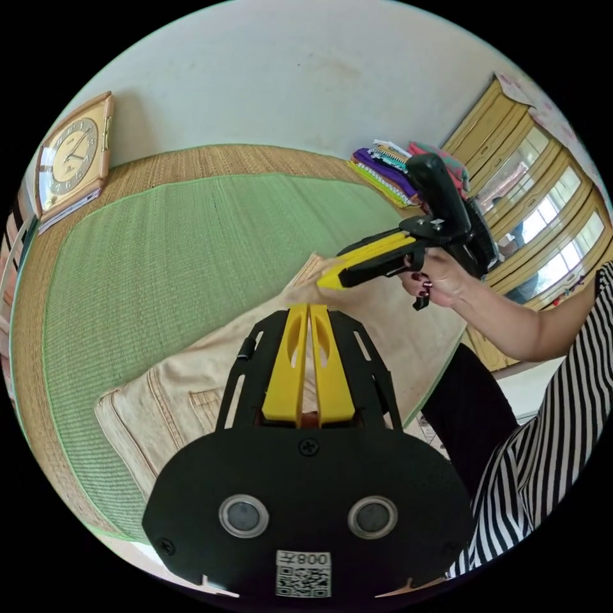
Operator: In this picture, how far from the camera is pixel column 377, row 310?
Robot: 0.425 metres
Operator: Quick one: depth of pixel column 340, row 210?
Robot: 0.606 metres
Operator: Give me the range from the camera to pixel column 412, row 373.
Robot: 0.383 metres
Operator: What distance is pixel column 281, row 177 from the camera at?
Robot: 0.586 metres
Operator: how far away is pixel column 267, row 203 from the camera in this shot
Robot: 0.491 metres
